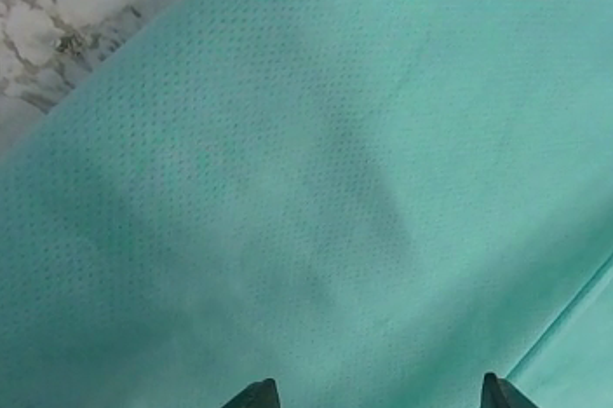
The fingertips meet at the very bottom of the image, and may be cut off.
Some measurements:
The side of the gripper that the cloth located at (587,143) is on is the right.
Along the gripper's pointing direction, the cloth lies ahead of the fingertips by 79 millimetres.
